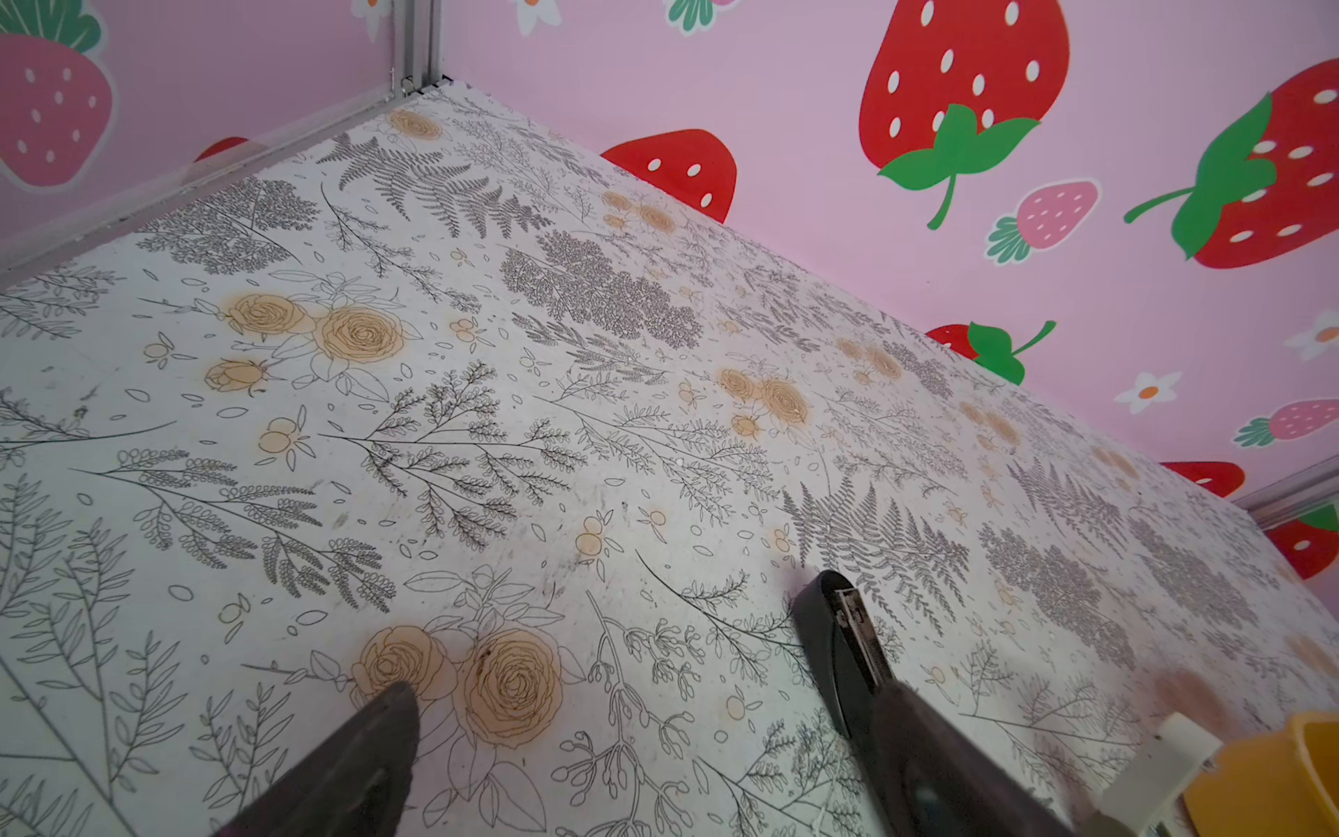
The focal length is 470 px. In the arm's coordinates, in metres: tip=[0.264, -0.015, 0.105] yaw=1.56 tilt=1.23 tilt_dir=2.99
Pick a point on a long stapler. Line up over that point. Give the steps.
Long stapler: at (834, 616)
Spot straight below the gripper: (540, 789)
Error right in the image ≈ 0.126 m
Error up in the image ≈ 0.065 m
Image right, in the arm's axes = (cos(yaw), sin(yaw)) = (cos(1.56), sin(1.56)) = (0.011, 1.000)
Image up, in the arm's axes = (-sin(yaw), cos(yaw)) = (-1.000, 0.011)
Move = error right × image right + error up × image up = 0.126 × (0.011, 1.000) + 0.065 × (-1.000, 0.011) = (-0.064, 0.127) m
Target = tip + move = (0.264, -0.015) + (-0.064, 0.127) = (0.200, 0.112) m
Distance to move = √((-0.064)² + 0.127²) = 0.142 m
Already lined up (within 0.02 m)? 0.142 ≥ 0.02, so no
